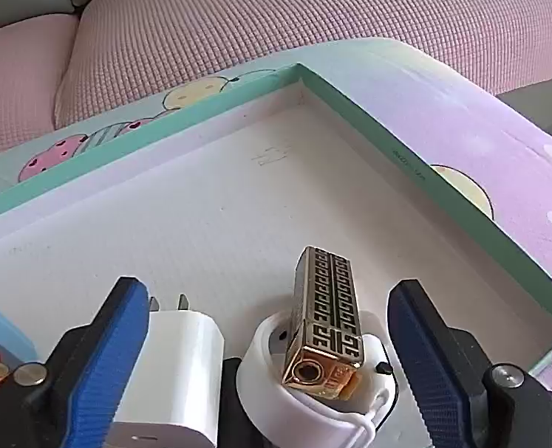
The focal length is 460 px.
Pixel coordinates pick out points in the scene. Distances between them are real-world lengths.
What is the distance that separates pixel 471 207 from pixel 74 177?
22.8cm

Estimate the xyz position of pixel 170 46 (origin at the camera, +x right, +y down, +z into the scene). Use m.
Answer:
(-0.113, -0.187, 0.448)

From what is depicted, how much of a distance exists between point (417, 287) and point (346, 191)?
0.138 metres

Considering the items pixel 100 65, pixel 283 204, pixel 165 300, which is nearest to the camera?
pixel 165 300

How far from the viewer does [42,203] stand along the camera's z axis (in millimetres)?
266

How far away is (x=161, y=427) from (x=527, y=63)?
24.83 inches

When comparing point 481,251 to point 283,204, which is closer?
point 481,251

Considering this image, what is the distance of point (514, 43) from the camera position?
20.04 inches

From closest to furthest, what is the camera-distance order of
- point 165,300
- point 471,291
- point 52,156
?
point 471,291 < point 165,300 < point 52,156

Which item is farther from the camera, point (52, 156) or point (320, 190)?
point (52, 156)

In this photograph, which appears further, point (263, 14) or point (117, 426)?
point (263, 14)

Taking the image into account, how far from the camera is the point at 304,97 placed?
0.962ft

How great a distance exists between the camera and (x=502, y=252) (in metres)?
0.175

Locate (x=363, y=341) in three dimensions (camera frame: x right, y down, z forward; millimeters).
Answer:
(27, 37, 138)

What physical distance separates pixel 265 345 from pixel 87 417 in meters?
0.073

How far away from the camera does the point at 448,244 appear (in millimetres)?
204

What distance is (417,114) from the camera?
0.928 feet

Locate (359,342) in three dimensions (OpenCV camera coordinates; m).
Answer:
(0.024, 0.035, 0.128)

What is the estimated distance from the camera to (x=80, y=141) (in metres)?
0.332

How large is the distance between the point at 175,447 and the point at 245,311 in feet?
0.266

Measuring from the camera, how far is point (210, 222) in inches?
9.64

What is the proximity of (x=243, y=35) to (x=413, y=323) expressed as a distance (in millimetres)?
415

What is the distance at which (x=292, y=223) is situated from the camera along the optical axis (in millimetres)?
235
